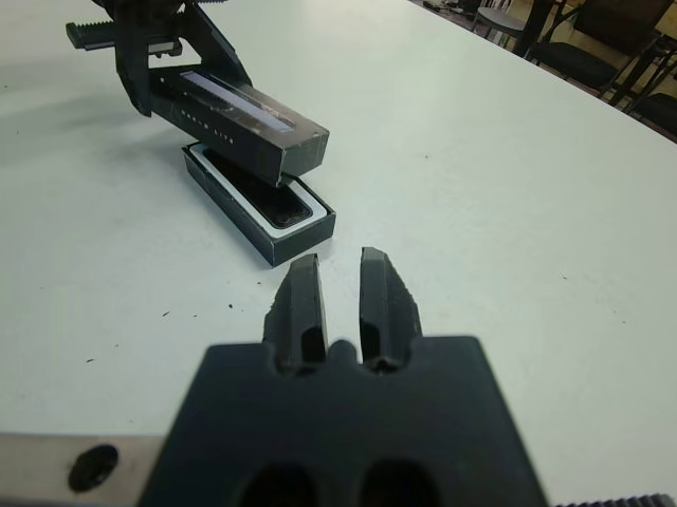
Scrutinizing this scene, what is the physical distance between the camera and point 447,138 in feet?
1.070

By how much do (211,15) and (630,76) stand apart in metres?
2.782

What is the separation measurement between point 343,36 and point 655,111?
232.9 centimetres

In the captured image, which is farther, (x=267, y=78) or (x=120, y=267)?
(x=267, y=78)

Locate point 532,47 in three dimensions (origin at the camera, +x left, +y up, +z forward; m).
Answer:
(-1.231, 1.509, 2.079)

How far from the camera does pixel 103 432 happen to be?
0.420 ft

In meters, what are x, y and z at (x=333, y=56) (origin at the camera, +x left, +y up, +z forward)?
(0.020, 0.276, 0.402)

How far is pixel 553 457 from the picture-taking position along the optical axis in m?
0.154

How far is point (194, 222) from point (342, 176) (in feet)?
0.388

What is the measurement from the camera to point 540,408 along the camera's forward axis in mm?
169

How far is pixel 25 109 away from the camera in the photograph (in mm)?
241

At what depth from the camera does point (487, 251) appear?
0.234m

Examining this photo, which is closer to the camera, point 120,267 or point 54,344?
point 54,344

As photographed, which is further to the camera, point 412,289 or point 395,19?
point 395,19

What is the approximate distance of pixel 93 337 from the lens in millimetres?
150

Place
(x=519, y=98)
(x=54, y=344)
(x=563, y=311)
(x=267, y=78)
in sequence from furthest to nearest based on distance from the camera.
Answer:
1. (x=519, y=98)
2. (x=267, y=78)
3. (x=563, y=311)
4. (x=54, y=344)

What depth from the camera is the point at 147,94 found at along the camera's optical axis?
0.210 metres

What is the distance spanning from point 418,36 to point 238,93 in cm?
44.7

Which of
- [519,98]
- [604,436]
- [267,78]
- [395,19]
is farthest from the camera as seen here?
[395,19]

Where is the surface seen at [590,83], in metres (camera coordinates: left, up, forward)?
(-1.508, 1.172, 1.923)

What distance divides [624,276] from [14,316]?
394 mm

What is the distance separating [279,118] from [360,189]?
0.082 metres

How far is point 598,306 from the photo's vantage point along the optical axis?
221 mm
